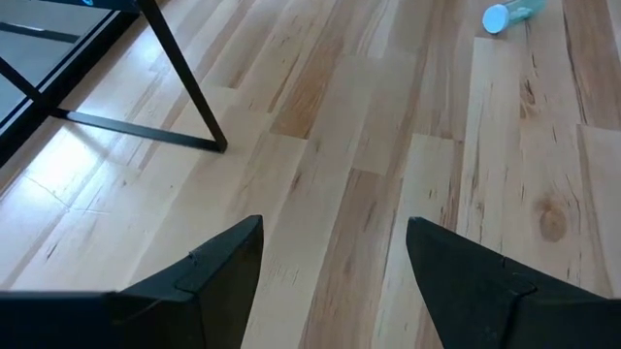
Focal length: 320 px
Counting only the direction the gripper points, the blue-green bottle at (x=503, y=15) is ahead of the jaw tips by 0.26 meters.
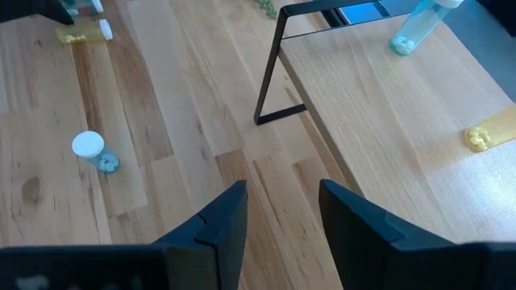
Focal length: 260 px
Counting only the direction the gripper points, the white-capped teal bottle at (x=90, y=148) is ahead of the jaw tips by 0.14 meters.
